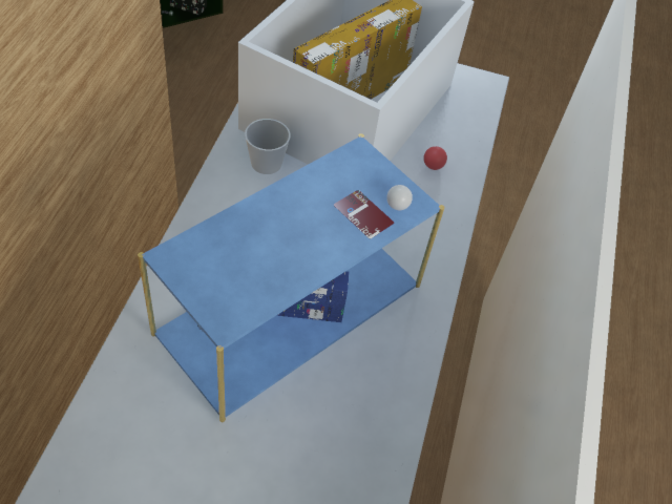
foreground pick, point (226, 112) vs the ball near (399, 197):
the ball near (399, 197)
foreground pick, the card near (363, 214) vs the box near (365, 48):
the card
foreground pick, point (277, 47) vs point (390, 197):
point (390, 197)
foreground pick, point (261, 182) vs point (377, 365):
point (377, 365)
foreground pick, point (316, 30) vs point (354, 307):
point (354, 307)
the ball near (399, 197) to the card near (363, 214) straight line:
0.06 metres
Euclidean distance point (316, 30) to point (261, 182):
0.39 metres
